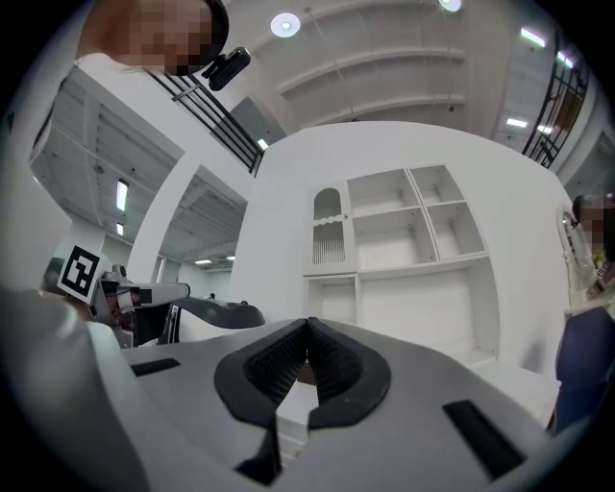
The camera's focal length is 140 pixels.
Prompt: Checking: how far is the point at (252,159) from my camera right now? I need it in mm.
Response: 2200

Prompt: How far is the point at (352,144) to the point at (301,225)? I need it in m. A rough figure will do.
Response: 1.10

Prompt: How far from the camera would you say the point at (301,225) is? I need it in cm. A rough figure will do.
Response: 126

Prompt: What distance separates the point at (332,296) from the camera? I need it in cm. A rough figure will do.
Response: 93

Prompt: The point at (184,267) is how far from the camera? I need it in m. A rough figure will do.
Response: 5.07

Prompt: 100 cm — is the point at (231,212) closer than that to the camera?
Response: No.

